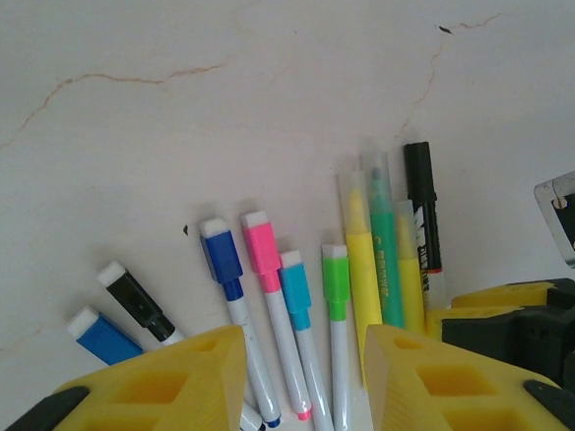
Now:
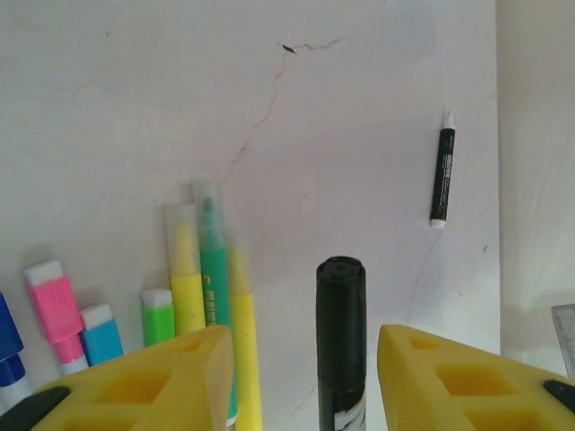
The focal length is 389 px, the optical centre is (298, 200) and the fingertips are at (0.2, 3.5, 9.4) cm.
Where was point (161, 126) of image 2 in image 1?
[336, 105]
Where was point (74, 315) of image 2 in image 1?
[275, 255]
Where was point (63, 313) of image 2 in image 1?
[267, 252]
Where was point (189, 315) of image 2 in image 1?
[362, 268]
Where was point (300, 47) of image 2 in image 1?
[457, 27]
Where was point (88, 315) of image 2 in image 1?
[284, 256]
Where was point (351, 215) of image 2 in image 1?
[514, 192]
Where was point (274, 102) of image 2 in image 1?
[432, 81]
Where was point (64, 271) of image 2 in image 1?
[268, 219]
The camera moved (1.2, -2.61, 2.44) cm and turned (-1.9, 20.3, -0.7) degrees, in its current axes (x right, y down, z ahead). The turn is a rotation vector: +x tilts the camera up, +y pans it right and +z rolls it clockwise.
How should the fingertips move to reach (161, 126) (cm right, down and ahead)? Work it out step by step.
Match in image 1: (336, 105)
Lens distortion: small
With the camera's turn undone = (336, 105) rotated by (1.9, -20.3, 0.7) degrees = (197, 88)
Disparity in y = 88 - 126 = -38 px
Pixels from centre = 88 - 200 = -112 px
Depth = (focal length * move down - pixels from centre * move ahead) / disparity = (389 * (-2.61) - (-112) * 2.44) / (-38) = (-1015.29 - (-273.28)) / (-38) = -742.01 / (-38) = 19.5 cm
Right of the camera = (x - centre x) * depth / focal length = (161 - 298) * 19.5 / 389 = -6.9 cm
Down from the camera = (y - centre y) * depth / focal length = (126 - 200) * 19.5 / 389 = -3.7 cm
From the fingertips = (right, down, depth) - fingertips = (-6.9, -3.7, 19.5) - (0.2, 3.5, 9.4) = (-7.1, -7.2, 10.1) cm
If I closed now, would that point be between the fingertips? no
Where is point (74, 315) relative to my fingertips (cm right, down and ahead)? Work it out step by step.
Match in image 1: (275, 255)
Lens distortion: small
With the camera's turn undone = (275, 255) rotated by (1.9, -20.3, 0.7) degrees = (127, 245)
Disparity in y = 245 - 315 = -70 px
Pixels from centre = 245 - 200 = 45 px
Depth = (focal length * move down - pixels from centre * move ahead) / disparity = (389 * (-2.61) - 45 * 2.44) / (-70) = (-1015.29 - 109.8) / (-70) = -1125.09 / (-70) = 16.1 cm
Right of the camera = (x - centre x) * depth / focal length = (74 - 298) * 16.1 / 389 = -9.3 cm
Down from the camera = (y - centre y) * depth / focal length = (315 - 200) * 16.1 / 389 = 4.8 cm
From the fingertips = (right, down, depth) - fingertips = (-9.3, 4.8, 16.1) - (0.2, 3.5, 9.4) = (-9.5, 1.3, 6.7) cm
If I closed now, would that point be between the fingertips? no
